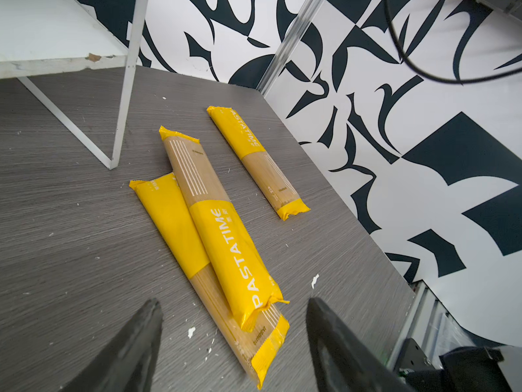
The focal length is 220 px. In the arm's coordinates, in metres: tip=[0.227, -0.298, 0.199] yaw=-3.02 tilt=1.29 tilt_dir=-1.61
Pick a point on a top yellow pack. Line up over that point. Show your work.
Top yellow pack: pixel (227, 243)
Where the gripper would land: (138, 374)
Gap right in the picture ≈ 0.065 m
Gap up in the picture ≈ 0.121 m
Picture right, in the arm's axes = (cos(yaw), sin(yaw)) = (cos(-3.02), sin(-3.02)) = (-0.993, -0.121)
Picture up, in the arm's axes = (-sin(yaw), cos(yaw)) = (0.121, -0.993)
Move = gap right × picture right + gap up × picture up = 0.065 × (-0.993, -0.121) + 0.121 × (0.121, -0.993) = (-0.050, -0.128) m
Target = tip + move = (0.227, -0.298) + (-0.050, -0.128) = (0.177, -0.426) m
Distance to move = √((-0.050)² + (-0.128)²) = 0.137 m
Lined up before the move (within 0.02 m)? 0.137 ≥ 0.02, so no
